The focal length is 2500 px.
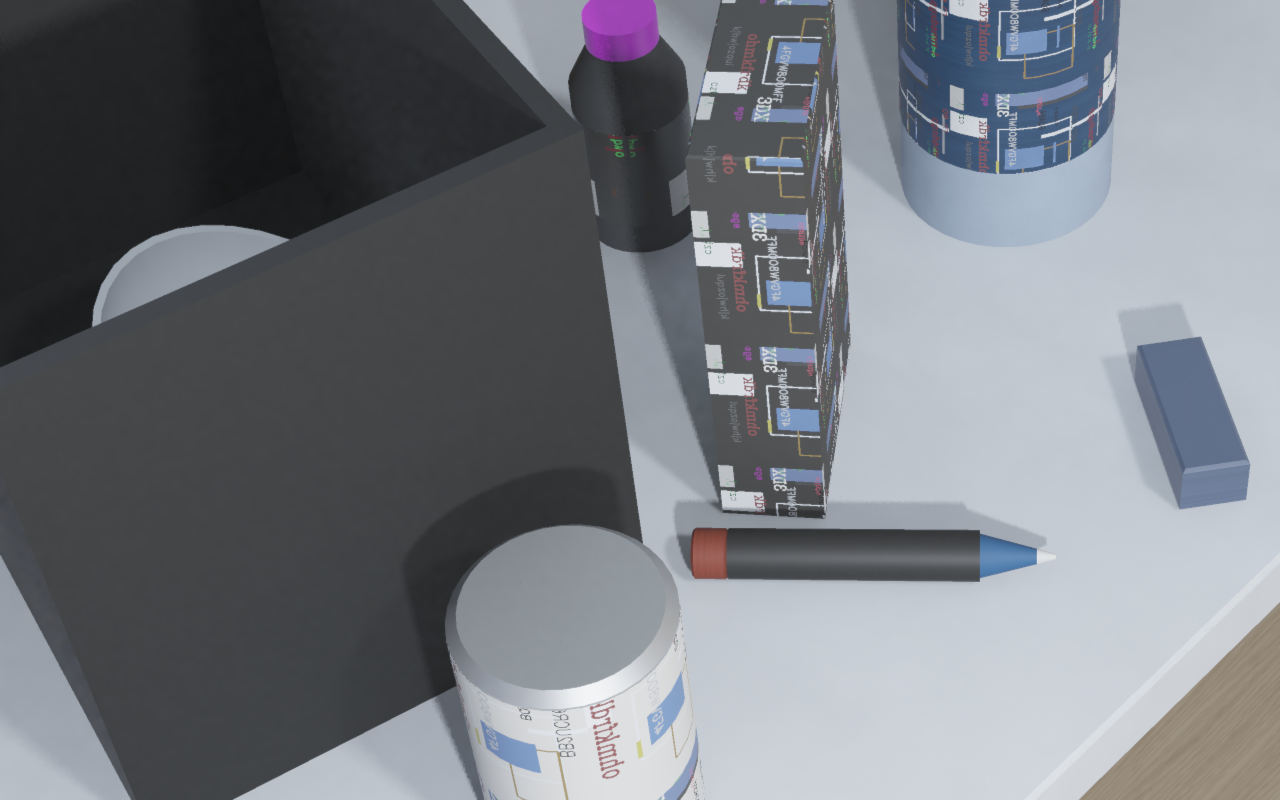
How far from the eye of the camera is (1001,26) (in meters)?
0.952

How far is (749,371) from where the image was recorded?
0.888 metres

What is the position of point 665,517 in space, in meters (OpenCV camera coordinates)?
(0.010, 0.045, 0.948)

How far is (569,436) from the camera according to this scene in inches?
33.49

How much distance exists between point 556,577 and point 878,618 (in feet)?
0.537

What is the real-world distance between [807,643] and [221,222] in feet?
1.139

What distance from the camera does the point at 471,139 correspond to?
0.850 metres

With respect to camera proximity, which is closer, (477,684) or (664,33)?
(477,684)

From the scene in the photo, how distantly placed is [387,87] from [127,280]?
0.123 metres

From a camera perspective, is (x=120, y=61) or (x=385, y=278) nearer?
(x=385, y=278)

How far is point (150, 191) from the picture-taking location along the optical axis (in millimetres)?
1070

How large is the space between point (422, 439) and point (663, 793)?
13.9 centimetres

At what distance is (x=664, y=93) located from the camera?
3.284 feet

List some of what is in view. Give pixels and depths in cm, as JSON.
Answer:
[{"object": "box", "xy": [772, 252], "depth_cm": 84.4}, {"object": "bottle", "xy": [633, 125], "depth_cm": 100.3}]

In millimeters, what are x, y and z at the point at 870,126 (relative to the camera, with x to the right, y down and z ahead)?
(101, -120, 1095)

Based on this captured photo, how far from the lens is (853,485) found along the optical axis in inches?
37.42

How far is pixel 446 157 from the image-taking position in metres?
0.887

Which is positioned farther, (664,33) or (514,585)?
(664,33)
